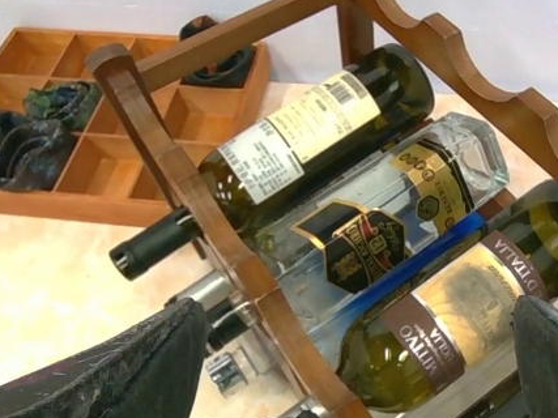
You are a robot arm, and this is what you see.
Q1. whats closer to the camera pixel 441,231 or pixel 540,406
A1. pixel 540,406

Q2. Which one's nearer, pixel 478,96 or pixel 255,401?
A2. pixel 478,96

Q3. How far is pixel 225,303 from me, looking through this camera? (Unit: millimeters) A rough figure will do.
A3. ~419 millimetres

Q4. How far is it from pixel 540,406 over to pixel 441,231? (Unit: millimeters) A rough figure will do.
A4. ~305 millimetres

